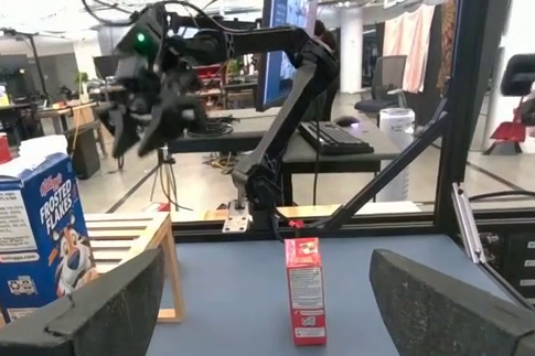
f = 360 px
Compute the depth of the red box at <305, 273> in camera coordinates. About 41.1 cm.
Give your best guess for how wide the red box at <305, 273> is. About 3.8 cm.
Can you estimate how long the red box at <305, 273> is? About 13.3 cm.
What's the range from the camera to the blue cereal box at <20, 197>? About 21.8 cm.
